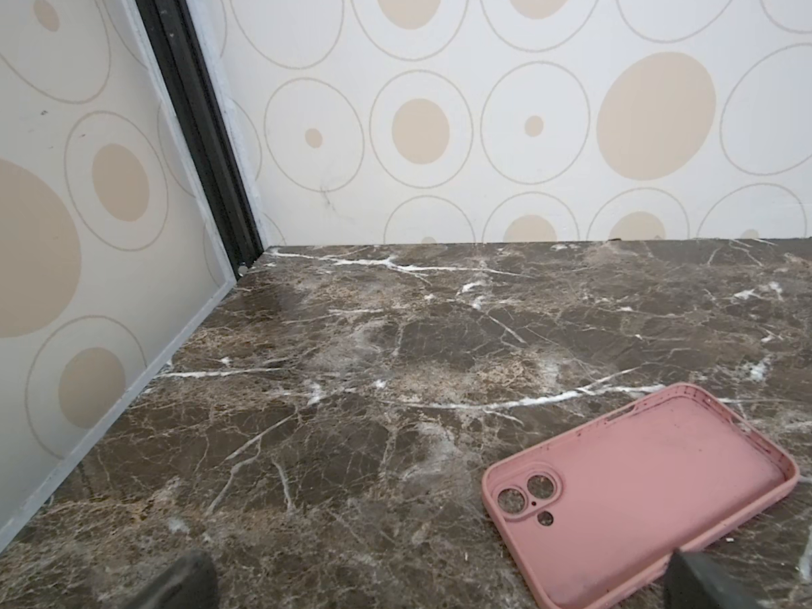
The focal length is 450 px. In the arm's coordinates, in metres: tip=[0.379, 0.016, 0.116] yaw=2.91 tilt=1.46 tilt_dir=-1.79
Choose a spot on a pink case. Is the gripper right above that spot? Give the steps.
Pink case: pixel (666, 470)
Where the gripper would land: below the image
Error right in the image: about 0.111 m
Error up in the image: about 0.104 m
Image right, in the arm's axes = (cos(yaw), sin(yaw)) = (cos(2.91), sin(2.91)) = (-0.973, 0.230)
Image up, in the arm's axes = (-sin(yaw), cos(yaw)) = (-0.230, -0.973)
Move = error right * image right + error up * image up = 0.111 * (-0.973, 0.230) + 0.104 * (-0.230, -0.973) = (-0.132, -0.076) m
Goal = tip + move = (0.379, 0.016) + (-0.132, -0.076) = (0.247, -0.060) m
Distance to move = sqrt((-0.132)^2 + (-0.076)^2) = 0.152 m
Lined up (within 0.02 m)? 0.152 >= 0.02, so no
